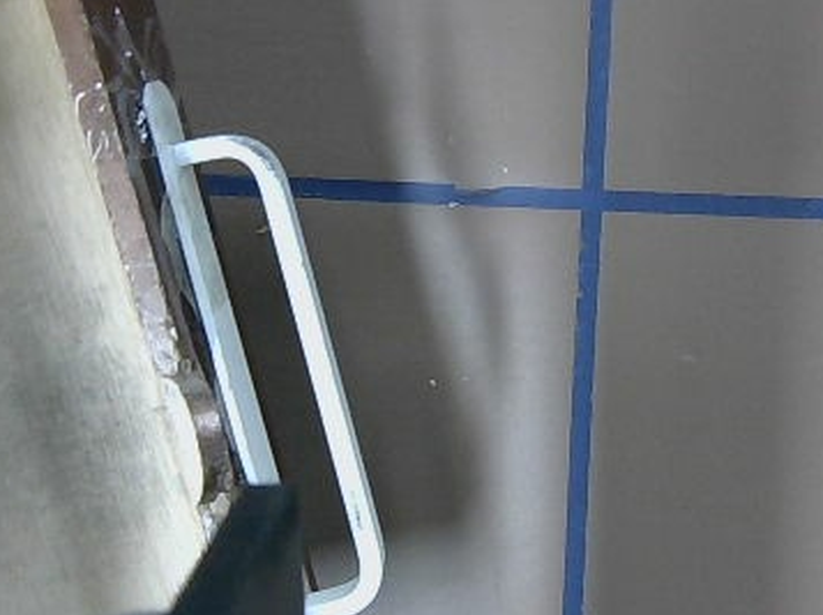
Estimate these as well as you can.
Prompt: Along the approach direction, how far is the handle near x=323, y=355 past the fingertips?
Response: roughly 231 millimetres

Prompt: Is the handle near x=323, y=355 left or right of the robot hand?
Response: left

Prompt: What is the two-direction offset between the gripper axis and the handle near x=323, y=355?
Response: left by 98 millimetres, then down by 50 millimetres

